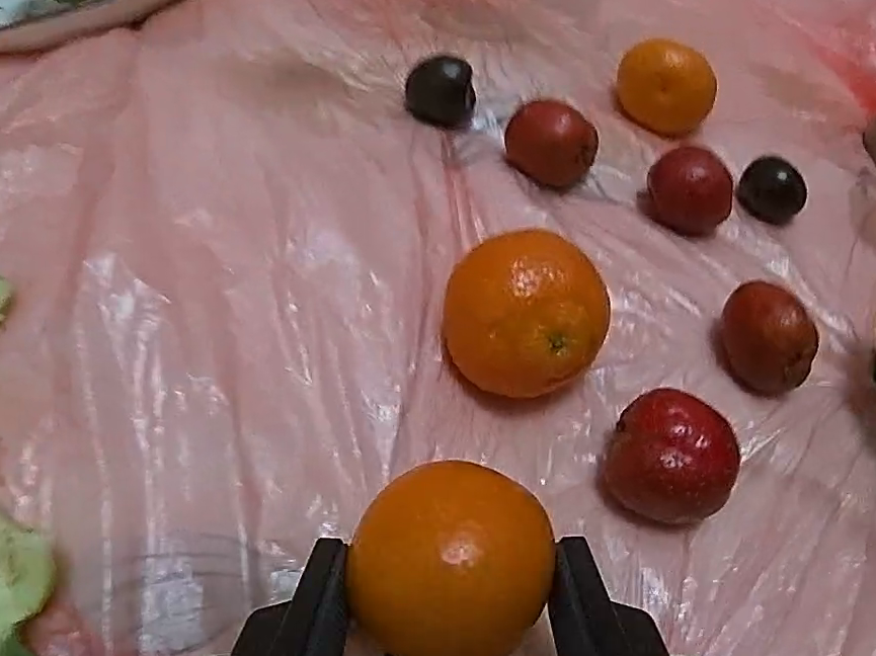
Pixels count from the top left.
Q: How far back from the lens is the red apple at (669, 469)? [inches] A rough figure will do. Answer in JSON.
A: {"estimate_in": 6}
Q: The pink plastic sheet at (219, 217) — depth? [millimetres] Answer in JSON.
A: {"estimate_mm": 171}
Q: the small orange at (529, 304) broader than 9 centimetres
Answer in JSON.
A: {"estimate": false}
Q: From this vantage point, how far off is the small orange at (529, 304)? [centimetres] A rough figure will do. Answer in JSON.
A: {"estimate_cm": 15}
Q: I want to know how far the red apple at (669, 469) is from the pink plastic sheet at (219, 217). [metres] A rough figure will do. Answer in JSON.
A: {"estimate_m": 0.14}
